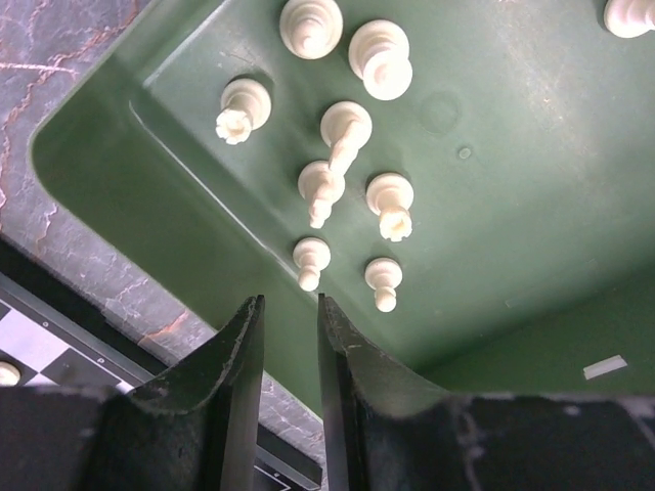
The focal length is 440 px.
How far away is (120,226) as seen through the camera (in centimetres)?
13.0

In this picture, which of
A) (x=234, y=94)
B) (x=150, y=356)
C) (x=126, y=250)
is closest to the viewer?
(x=126, y=250)

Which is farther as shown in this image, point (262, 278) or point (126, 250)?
point (262, 278)

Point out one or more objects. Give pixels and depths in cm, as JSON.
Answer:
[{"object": "tray floor", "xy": [551, 153], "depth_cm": 16.7}]

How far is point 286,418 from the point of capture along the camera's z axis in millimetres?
260

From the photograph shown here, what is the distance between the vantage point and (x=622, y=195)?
17.6 centimetres

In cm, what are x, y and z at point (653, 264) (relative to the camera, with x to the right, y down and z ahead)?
(13.4, 0.8, 19.2)

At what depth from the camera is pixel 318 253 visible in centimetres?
18.7

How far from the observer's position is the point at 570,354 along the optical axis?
0.626ft

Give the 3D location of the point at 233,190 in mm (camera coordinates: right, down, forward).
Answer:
(-38, -22, 175)

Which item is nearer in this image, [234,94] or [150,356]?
[234,94]

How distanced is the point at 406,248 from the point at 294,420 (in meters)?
0.136

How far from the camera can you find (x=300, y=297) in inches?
7.86

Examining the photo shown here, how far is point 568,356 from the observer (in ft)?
0.624

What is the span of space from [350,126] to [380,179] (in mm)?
27

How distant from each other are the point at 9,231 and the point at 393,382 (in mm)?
195

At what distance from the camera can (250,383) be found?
0.098 meters
